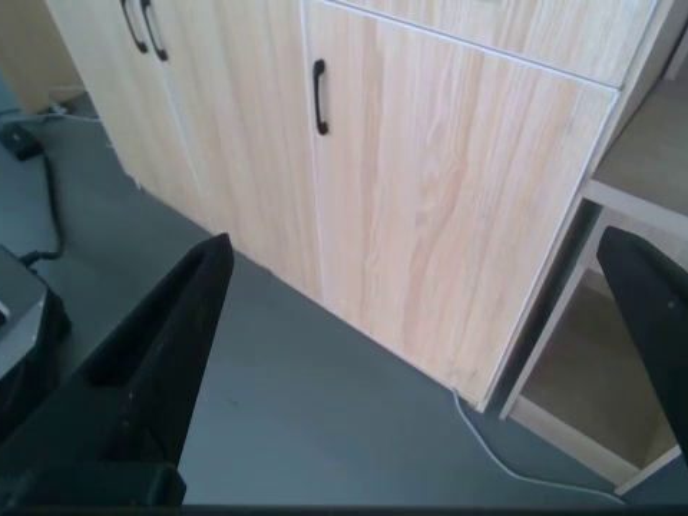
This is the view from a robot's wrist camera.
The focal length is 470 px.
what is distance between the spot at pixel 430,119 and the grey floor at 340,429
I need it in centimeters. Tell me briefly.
I get 71.5 centimeters.
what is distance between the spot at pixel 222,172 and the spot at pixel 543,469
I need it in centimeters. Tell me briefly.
I get 96.1 centimeters.
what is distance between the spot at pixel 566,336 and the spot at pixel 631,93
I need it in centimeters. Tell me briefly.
I get 68.0 centimeters.
